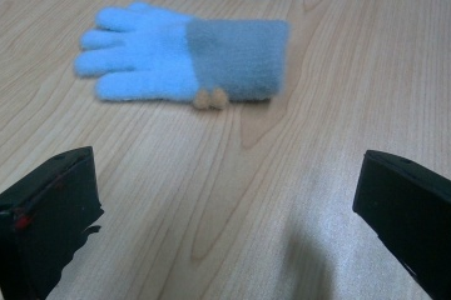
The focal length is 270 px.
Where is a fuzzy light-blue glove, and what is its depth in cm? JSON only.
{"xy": [162, 54], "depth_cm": 16.0}
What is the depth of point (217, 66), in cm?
14.8
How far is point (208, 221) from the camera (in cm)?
11.8
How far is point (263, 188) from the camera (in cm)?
12.5
